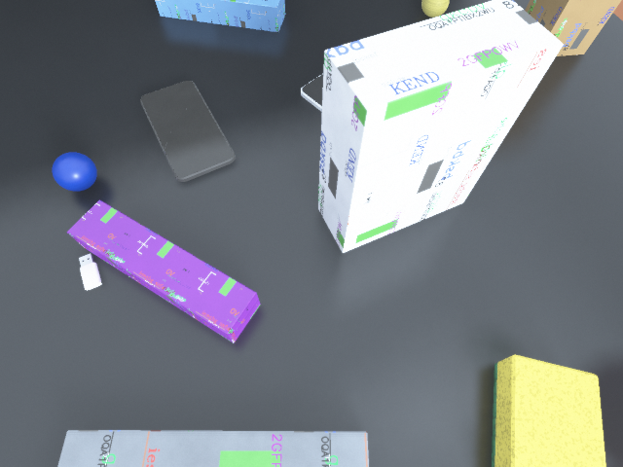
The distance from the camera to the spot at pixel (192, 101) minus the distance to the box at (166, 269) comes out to 0.142 m.
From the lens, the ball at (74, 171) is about 0.422 m away.
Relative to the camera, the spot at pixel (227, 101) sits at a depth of 0.523 m.
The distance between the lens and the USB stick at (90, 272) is 0.399 m.
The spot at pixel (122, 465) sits 0.308 m from the camera.
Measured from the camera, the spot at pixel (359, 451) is 0.314 m away.
